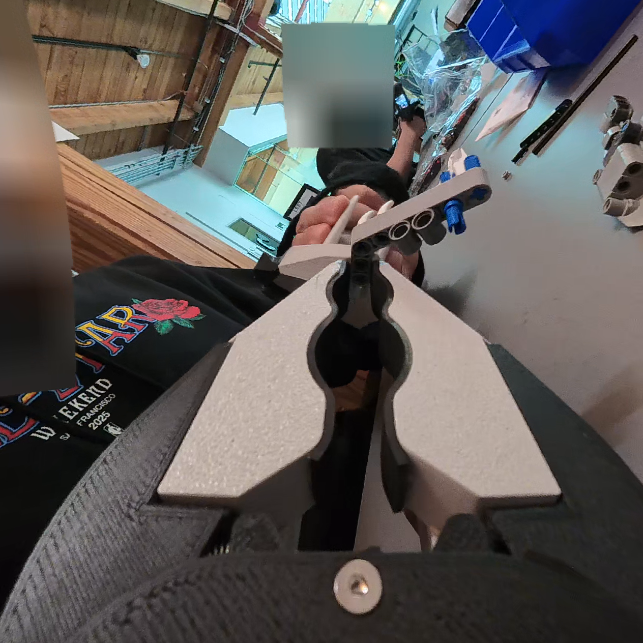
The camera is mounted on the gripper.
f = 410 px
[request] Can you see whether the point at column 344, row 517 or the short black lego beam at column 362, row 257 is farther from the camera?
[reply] The point at column 344, row 517, I'd say.
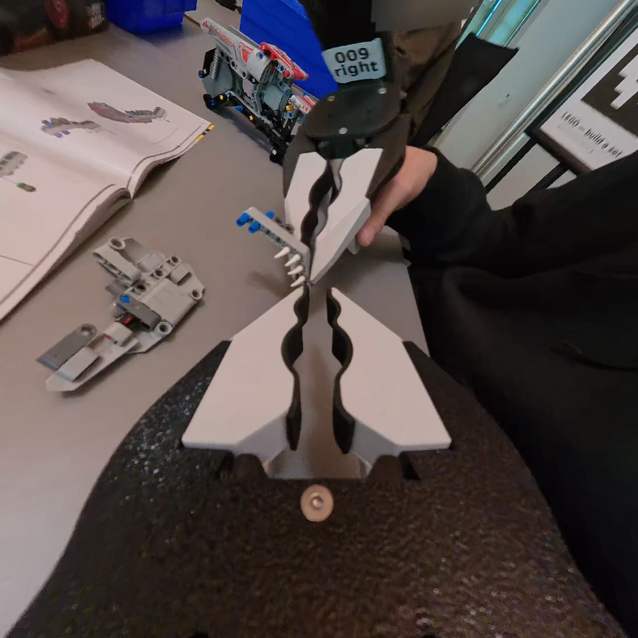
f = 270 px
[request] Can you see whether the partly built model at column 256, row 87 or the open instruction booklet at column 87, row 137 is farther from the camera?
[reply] The partly built model, I'd say.
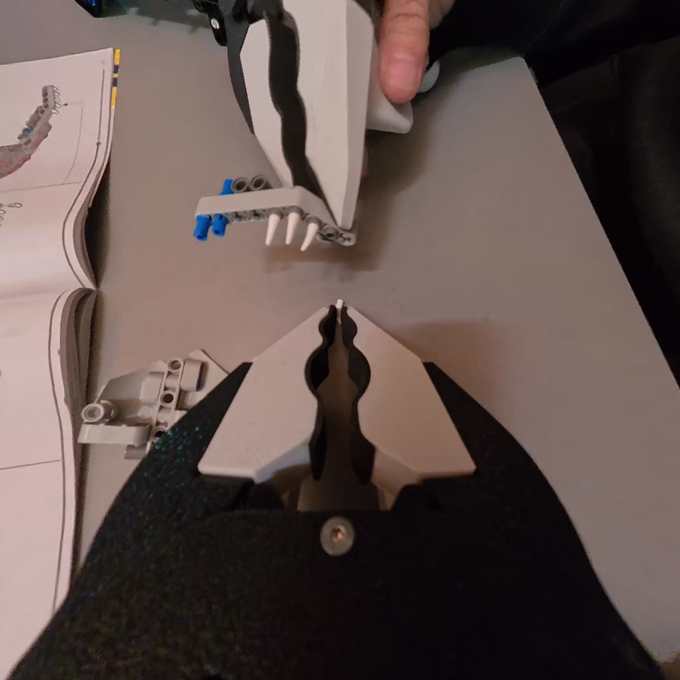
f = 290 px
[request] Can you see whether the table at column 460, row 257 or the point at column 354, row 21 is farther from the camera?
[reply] The table at column 460, row 257, I'd say.
